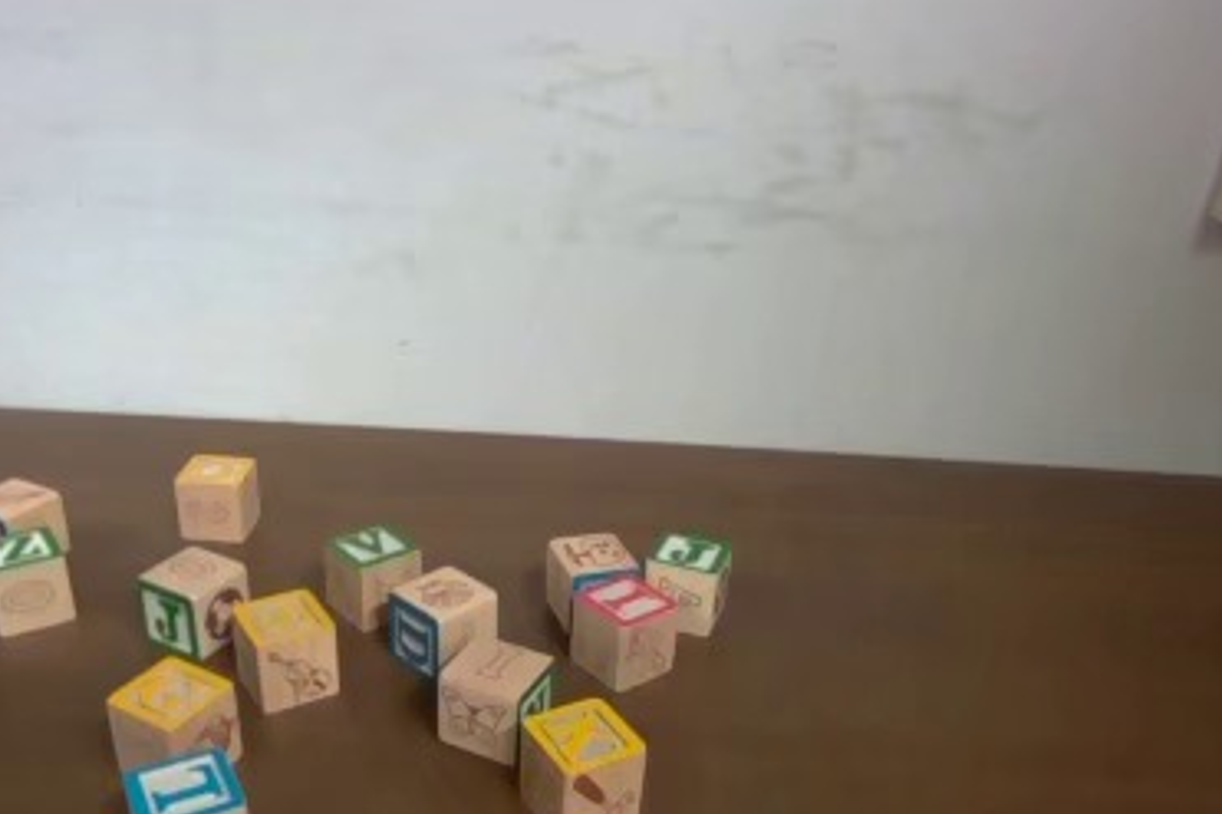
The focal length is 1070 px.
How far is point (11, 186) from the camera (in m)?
0.57
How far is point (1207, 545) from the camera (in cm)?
53.6
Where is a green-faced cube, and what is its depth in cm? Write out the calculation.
Pixel: (693, 561)
Edges: (688, 535), (688, 631)
Size in pixels = 631 - 535 = 96 px
True size ≈ 4.0 cm
Distance = focal length · true size / size in pixels = 1070 · 4.0 / 96 = 44.6 cm
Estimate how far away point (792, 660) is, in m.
0.43
